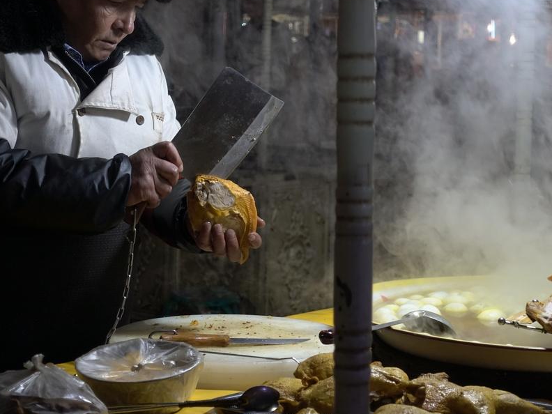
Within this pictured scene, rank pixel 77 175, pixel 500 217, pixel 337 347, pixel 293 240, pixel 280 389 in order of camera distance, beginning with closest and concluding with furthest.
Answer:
pixel 337 347 < pixel 280 389 < pixel 77 175 < pixel 500 217 < pixel 293 240

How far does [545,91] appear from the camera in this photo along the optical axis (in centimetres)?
623

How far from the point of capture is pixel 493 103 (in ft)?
21.8

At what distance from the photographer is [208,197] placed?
2.15 meters

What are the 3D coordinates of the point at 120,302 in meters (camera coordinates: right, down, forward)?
(-0.42, 0.26, 2.40)

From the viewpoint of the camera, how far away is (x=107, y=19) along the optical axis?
86.4 inches

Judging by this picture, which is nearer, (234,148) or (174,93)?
(234,148)

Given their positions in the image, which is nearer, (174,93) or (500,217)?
(500,217)

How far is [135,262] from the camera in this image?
252 inches

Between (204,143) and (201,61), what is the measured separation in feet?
22.2

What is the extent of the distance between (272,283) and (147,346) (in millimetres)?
4889

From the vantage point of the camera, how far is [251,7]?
9.50m

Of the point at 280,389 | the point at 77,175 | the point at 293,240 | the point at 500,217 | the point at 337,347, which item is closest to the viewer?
the point at 337,347

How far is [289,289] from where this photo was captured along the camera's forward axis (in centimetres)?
680

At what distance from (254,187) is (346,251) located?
560 cm

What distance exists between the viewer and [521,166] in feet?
13.5

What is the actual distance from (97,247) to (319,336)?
671mm

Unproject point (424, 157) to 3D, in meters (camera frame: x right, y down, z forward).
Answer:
(0.88, -0.30, 5.24)

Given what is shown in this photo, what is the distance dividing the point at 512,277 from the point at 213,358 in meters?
1.03

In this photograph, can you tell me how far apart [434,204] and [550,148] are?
1.08 m

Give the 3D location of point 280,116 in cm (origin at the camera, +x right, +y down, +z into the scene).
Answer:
(4, -84, 820)

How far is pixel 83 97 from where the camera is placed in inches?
87.5

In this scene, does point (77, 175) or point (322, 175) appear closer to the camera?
point (77, 175)
